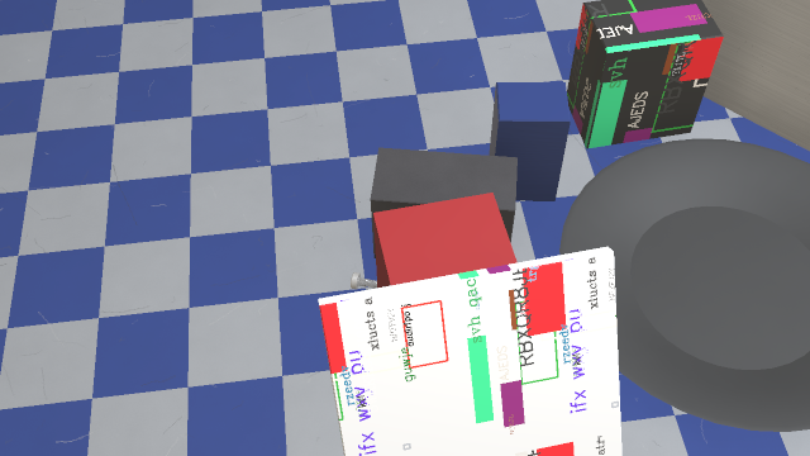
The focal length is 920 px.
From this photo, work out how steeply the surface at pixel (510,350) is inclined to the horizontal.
58°.

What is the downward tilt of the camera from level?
53°.

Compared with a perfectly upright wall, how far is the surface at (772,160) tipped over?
72°.

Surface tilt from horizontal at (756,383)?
22°.

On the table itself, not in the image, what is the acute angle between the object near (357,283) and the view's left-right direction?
13°.

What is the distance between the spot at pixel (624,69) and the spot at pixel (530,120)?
75 millimetres.

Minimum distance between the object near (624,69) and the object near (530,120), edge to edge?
27 millimetres.

